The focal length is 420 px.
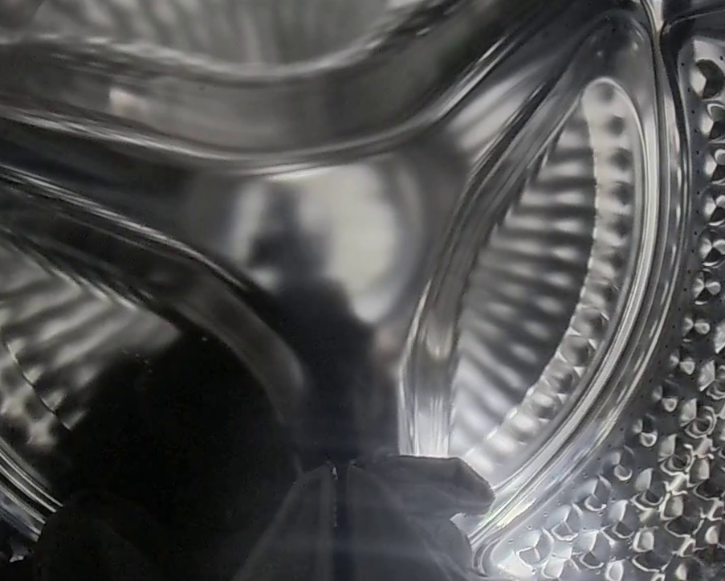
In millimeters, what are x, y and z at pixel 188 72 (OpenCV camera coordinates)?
(-72, -90, 149)

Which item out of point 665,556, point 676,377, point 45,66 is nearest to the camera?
point 45,66

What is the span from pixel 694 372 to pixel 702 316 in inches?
1.34

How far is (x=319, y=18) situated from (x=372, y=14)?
0.024 m

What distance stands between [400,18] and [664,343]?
0.249 m

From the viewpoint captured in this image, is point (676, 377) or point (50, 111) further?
point (676, 377)

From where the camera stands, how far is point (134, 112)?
0.149m

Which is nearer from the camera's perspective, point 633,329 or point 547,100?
point 547,100

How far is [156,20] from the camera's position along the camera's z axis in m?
0.142

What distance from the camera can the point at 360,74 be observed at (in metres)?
0.164

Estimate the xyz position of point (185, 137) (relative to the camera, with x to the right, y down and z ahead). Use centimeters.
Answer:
(-7.4, -6.3, 15.7)

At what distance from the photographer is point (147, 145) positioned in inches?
6.05

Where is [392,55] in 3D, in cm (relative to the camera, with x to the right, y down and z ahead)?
(1.4, -10.2, 16.5)

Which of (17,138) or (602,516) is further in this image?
(602,516)

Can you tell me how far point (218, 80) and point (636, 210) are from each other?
25.3 centimetres

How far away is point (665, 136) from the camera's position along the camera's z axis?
0.215 meters

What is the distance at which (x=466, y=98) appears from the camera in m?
0.175

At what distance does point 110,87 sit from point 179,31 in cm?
3.8

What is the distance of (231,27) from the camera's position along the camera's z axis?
149mm

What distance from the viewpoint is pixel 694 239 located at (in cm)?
22.0

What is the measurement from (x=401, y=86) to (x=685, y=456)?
257mm

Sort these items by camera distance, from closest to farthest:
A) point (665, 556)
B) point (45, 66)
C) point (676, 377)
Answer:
1. point (45, 66)
2. point (665, 556)
3. point (676, 377)

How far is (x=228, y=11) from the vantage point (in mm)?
147
